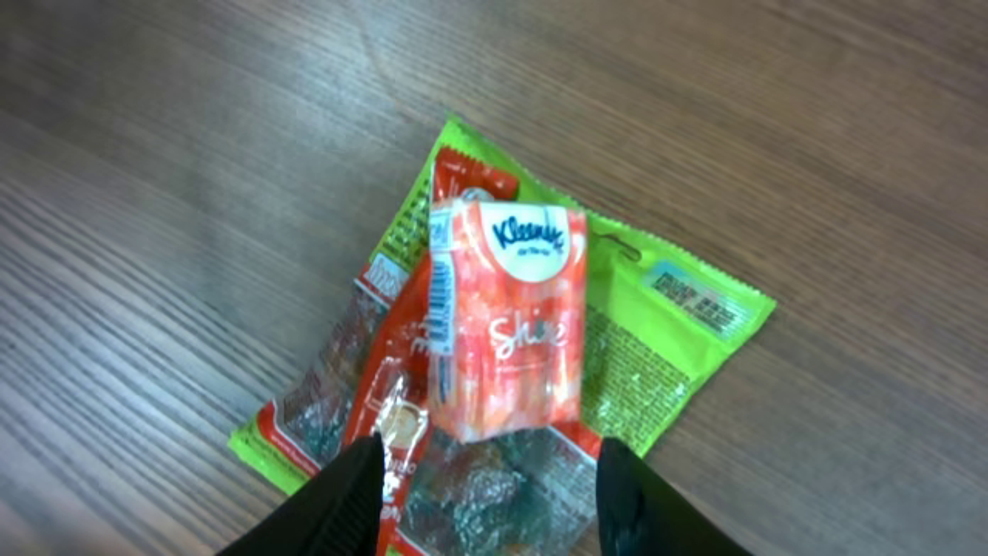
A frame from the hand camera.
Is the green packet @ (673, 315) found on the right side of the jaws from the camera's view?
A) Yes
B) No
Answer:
A
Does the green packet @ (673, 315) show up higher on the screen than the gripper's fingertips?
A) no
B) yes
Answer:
B
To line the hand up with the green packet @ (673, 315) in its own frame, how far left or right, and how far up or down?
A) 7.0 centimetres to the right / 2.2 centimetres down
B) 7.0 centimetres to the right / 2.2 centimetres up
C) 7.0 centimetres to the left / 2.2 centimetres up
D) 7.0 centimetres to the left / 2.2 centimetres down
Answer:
A
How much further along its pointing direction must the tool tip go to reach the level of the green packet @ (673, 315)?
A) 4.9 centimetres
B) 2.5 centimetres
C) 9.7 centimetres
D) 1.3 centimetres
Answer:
C
